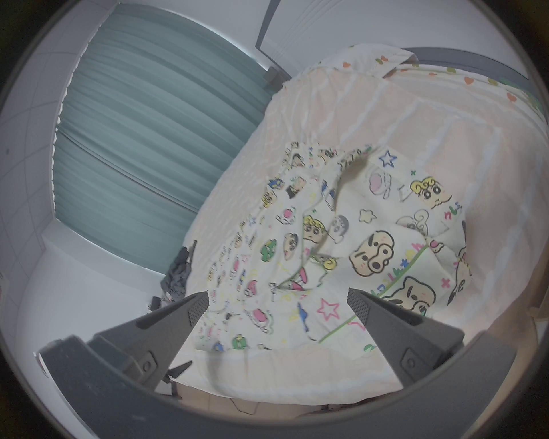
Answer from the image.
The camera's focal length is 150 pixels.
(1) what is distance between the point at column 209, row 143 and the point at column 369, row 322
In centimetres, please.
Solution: My estimate is 170.5 centimetres.
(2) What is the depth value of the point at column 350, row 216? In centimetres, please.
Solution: Looks like 19.0 centimetres.
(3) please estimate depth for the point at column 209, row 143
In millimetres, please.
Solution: 1358 millimetres, roughly.
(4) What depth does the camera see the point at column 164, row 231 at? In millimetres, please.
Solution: Estimated at 1754 millimetres.
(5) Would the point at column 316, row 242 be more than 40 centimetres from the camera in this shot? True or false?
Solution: False
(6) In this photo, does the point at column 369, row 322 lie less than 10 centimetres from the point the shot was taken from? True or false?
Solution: True
